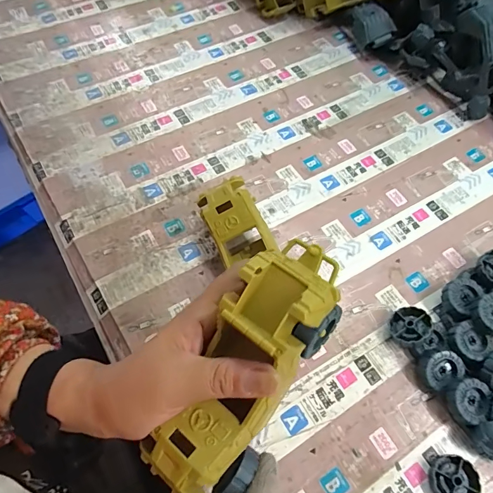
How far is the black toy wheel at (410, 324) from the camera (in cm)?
36.9
